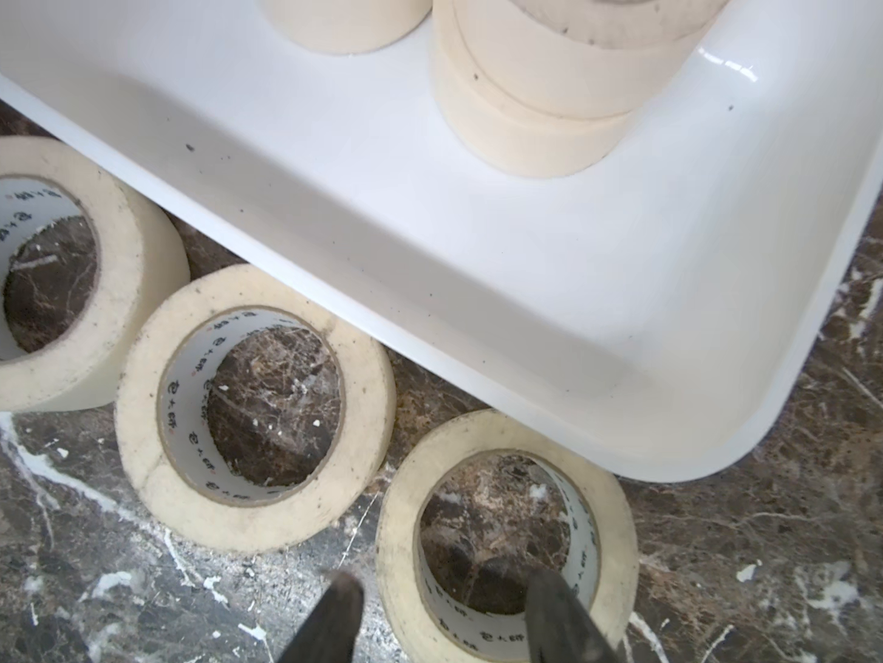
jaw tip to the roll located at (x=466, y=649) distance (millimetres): 95
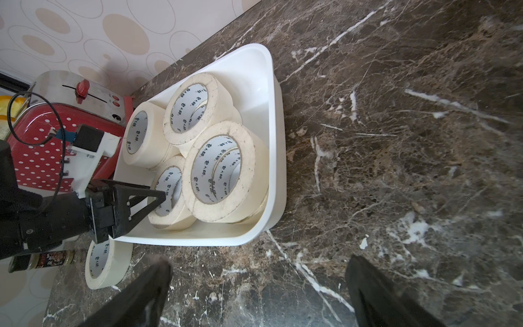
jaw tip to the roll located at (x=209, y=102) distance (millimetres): 222
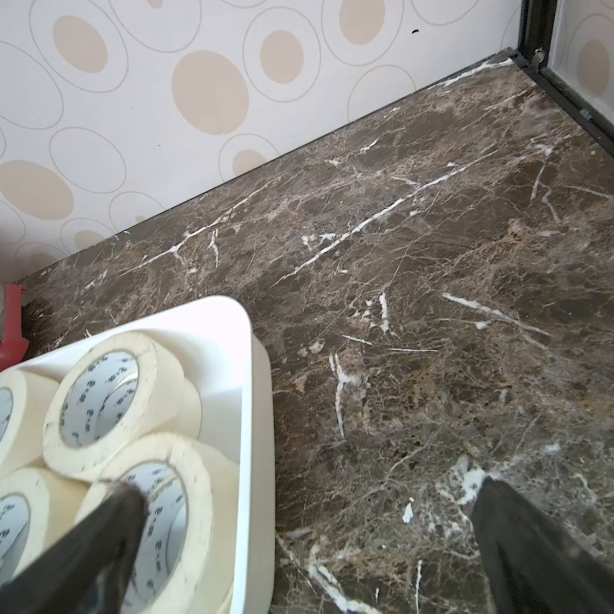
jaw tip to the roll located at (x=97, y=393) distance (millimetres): 299
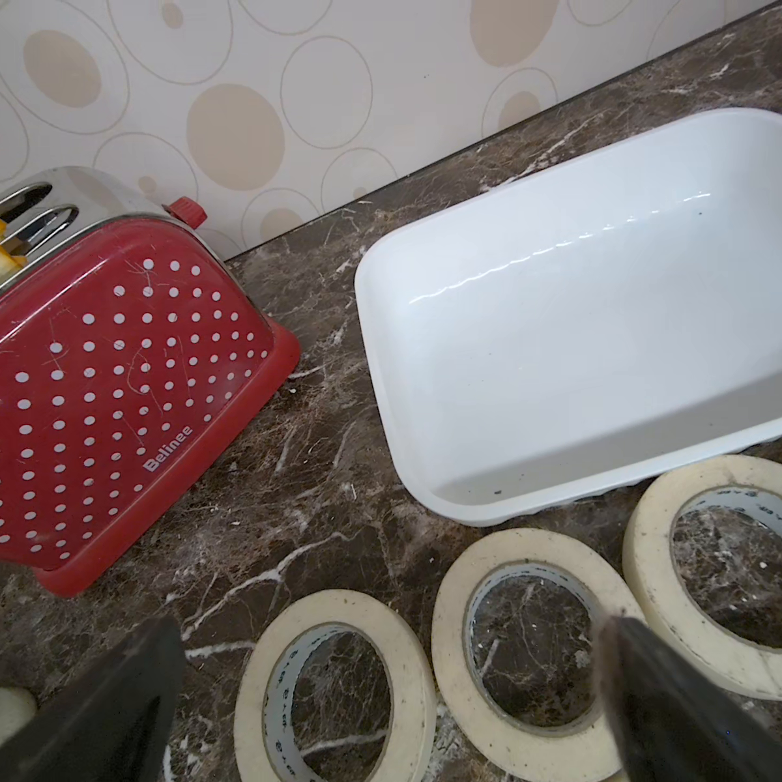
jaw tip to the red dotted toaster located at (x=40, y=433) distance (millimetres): 290
